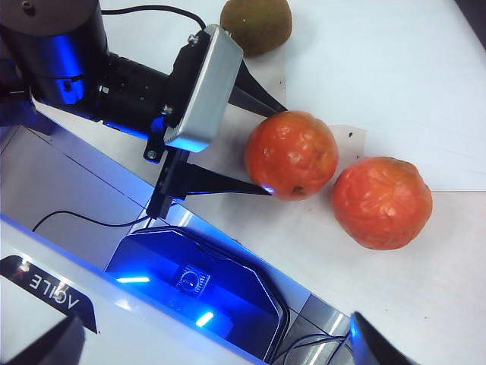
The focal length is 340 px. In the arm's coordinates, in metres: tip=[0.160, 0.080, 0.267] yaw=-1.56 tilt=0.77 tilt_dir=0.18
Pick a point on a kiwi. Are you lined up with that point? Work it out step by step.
Kiwi: pixel (259, 24)
Spot straight below the gripper: (281, 272)
Error right in the picture ≈ -0.019 m
Error up in the picture ≈ 0.231 m
Picture right, in the arm's axes = (cos(yaw), sin(yaw)) = (cos(-1.56), sin(-1.56)) = (0.011, -1.000)
Picture up, in the arm's axes = (-sin(yaw), cos(yaw)) = (1.000, 0.011)
Move = error right × picture right + error up × picture up = -0.019 × (0.011, -1.000) + 0.231 × (1.000, 0.011) = (0.231, 0.022) m
New position = tip + move = (0.160, 0.080) + (0.231, 0.022) = (0.391, 0.102) m
Length of the move = √(0.231² + 0.022²) = 0.232 m
Lined up (within 0.02 m)? 0.232 ≥ 0.02, so no
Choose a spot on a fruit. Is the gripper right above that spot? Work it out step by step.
Fruit: pixel (382, 197)
Spot straight below the gripper: (281, 272)
Error right in the picture ≈ 0.080 m
Error up in the picture ≈ 0.061 m
Picture right, in the arm's axes = (cos(yaw), sin(yaw)) = (cos(-1.56), sin(-1.56)) = (0.011, -1.000)
Picture up, in the arm's axes = (-sin(yaw), cos(yaw)) = (1.000, 0.011)
Move = error right × picture right + error up × picture up = 0.080 × (0.011, -1.000) + 0.061 × (1.000, 0.011) = (0.062, -0.079) m
New position = tip + move = (0.160, 0.080) + (0.062, -0.079) = (0.222, 0.001) m
Length of the move = √(0.062² + (-0.079)²) = 0.100 m
Lined up (within 0.02 m)? 0.100 ≥ 0.02, so no
